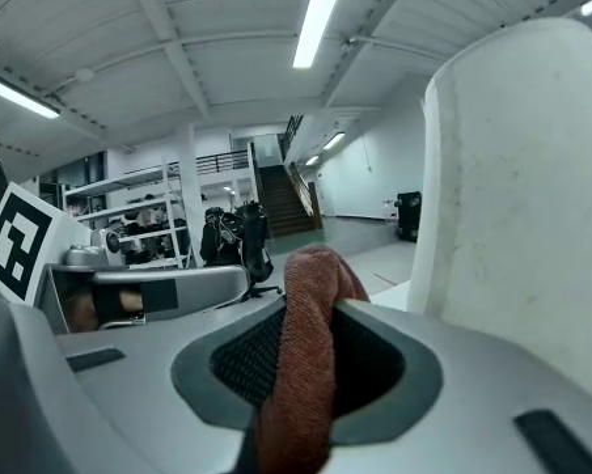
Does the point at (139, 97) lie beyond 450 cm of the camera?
no
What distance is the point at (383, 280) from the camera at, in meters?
2.227 m
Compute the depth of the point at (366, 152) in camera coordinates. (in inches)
156.7 in
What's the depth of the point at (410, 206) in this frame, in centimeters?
304.6 cm
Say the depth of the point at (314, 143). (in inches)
175.4 in
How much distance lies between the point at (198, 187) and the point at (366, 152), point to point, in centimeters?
348.4 cm
